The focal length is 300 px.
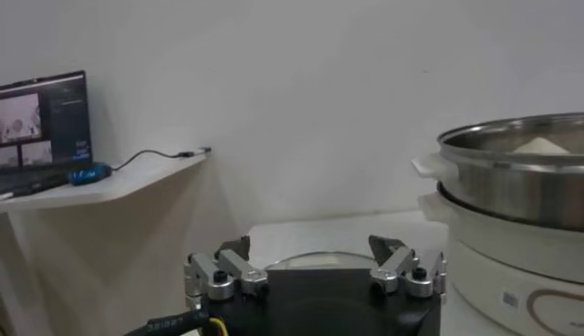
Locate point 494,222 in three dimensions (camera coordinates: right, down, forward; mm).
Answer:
(218, 56, 325)

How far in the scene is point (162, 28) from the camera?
742mm

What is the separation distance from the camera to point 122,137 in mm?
819

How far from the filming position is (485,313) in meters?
0.364

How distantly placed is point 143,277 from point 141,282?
0.021 meters

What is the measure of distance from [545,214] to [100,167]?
2.249ft

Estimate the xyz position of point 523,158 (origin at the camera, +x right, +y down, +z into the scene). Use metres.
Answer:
(0.221, -0.012, 0.287)

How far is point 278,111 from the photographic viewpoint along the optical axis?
74.0cm

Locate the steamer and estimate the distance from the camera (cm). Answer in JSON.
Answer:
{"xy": [516, 173], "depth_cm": 29.5}

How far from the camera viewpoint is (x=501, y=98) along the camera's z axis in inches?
25.86

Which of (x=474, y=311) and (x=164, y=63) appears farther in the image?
(x=164, y=63)

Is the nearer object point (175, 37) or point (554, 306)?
point (554, 306)

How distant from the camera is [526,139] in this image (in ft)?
1.577

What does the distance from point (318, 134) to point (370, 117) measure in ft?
0.426

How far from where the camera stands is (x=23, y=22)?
0.795 meters

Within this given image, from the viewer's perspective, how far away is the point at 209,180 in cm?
80.4

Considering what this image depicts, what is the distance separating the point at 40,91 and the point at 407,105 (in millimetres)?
952

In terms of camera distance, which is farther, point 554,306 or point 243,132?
point 243,132
